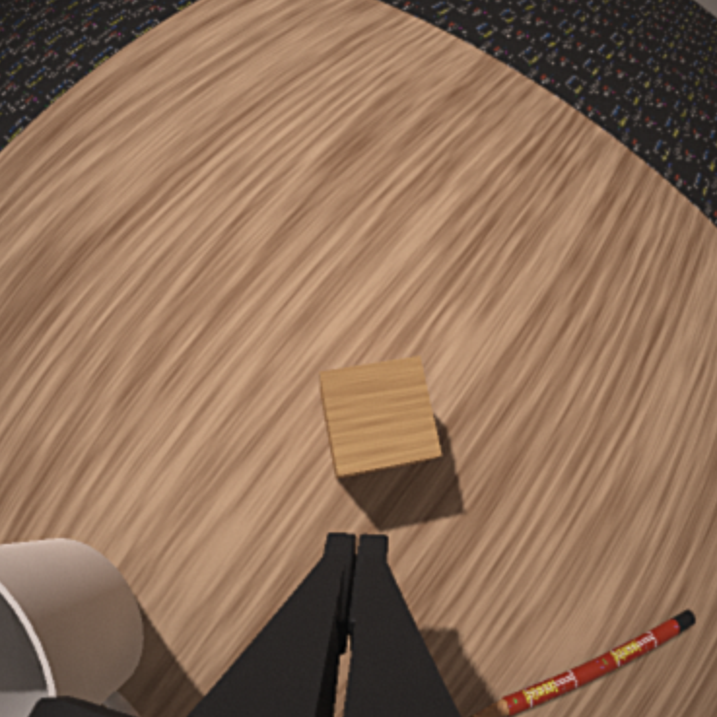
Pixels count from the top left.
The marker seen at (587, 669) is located 7 inches from the end effector's fingertips.
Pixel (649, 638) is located 8 inches from the end effector's fingertips.
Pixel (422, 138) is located 10 inches from the end effector's fingertips.
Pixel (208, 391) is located 5 inches from the end effector's fingertips.
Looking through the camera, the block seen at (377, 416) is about 7 inches away.
